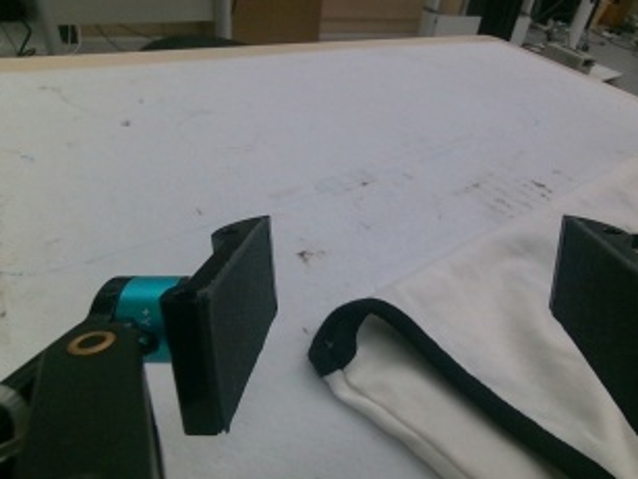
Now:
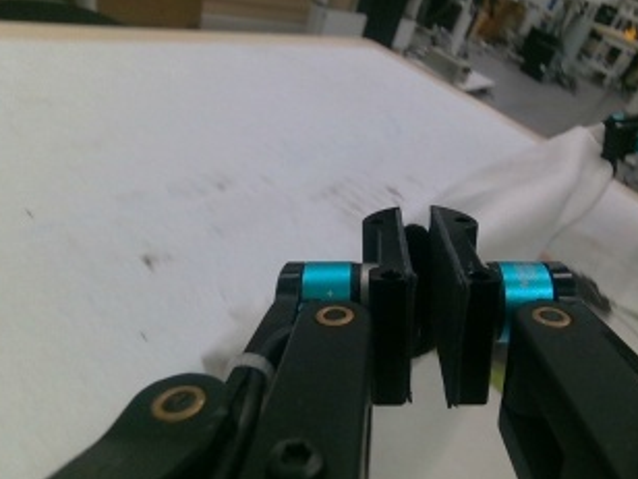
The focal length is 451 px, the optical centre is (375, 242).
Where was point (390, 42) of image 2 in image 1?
[509, 39]
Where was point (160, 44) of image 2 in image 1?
[297, 55]
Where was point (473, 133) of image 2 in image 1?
[619, 122]
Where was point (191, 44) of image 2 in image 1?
[324, 52]
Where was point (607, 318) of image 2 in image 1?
out of view
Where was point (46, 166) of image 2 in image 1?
[210, 169]
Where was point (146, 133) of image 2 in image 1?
[291, 136]
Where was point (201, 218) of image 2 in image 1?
[349, 214]
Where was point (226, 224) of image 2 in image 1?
[373, 220]
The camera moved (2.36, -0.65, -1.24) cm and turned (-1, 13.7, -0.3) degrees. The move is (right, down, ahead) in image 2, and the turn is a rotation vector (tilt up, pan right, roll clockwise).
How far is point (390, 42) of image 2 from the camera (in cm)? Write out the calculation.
Match in image 1: (509, 39)
Lens distortion: small
Without the rotation = (509, 39) rotated by (1, -13.7, 0.3) degrees = (399, 38)
Parallax in x = 399 − 390 = 9 px, too small to triangulate
Estimated depth ≈ 135.3 cm
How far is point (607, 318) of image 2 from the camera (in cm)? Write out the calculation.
Match in image 1: out of view, so can't triangulate
Estimated depth ≈ 30.6 cm
